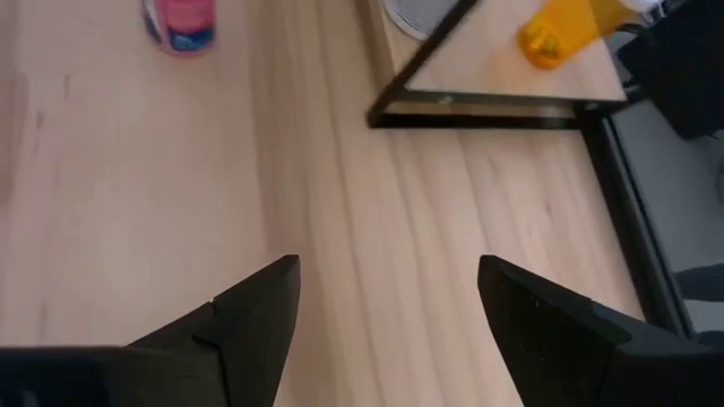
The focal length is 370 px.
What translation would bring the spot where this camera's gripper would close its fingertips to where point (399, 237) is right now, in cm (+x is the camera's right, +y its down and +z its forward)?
(1.5, 0.1, 12.0)

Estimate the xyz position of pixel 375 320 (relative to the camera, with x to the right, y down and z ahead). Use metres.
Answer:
(0.009, 0.064, 0.209)

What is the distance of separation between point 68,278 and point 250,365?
14.7cm

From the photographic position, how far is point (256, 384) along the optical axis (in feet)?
0.239

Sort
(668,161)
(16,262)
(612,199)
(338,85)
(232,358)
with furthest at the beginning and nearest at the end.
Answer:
1. (668,161)
2. (612,199)
3. (338,85)
4. (16,262)
5. (232,358)

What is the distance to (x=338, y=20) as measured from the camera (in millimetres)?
261

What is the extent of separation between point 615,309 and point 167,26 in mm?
352

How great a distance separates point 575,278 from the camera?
0.884ft

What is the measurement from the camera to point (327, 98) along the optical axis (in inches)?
9.42

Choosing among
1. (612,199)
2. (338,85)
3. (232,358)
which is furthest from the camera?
(612,199)

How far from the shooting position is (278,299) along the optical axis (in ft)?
0.277

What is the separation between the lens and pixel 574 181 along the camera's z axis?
0.977 ft

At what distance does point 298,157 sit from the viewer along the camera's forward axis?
0.724ft

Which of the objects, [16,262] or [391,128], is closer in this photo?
[16,262]

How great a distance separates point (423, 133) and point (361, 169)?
0.188ft

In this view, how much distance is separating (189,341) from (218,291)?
0.445 ft

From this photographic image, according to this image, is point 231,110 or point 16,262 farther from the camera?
point 231,110

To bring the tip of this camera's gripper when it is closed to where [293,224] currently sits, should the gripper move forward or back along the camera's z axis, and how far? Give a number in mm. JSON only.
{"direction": "forward", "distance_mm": 99}

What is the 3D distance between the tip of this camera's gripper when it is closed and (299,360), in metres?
0.108

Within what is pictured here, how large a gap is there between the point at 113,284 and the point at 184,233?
0.038 m

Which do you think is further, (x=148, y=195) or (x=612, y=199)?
(x=612, y=199)

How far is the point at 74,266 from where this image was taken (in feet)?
0.549

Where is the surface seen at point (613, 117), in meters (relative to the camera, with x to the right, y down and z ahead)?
(0.212, -0.075, 0.304)

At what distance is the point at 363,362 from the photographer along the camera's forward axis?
0.656 feet

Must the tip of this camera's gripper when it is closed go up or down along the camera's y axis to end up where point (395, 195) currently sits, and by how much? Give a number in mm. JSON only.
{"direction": "up", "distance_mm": 26}

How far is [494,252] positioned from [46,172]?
0.848ft

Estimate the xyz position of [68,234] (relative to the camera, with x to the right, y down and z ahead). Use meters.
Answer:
(-0.136, 0.013, 0.170)
